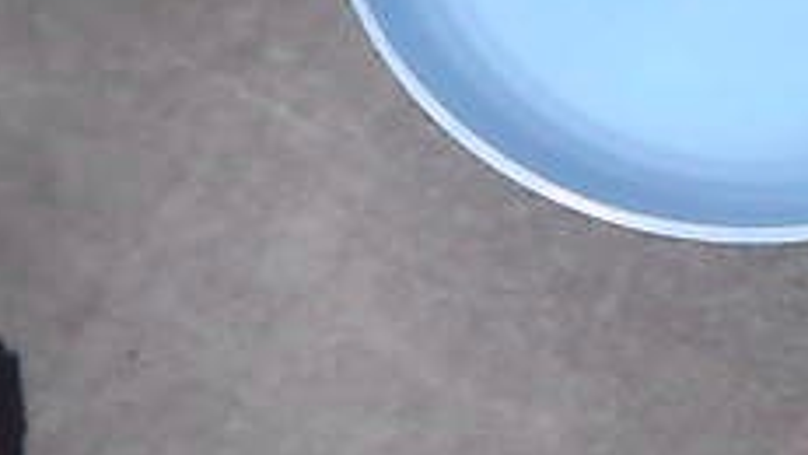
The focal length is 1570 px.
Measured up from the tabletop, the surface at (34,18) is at 0.0 cm.
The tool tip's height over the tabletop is 21.4 cm.
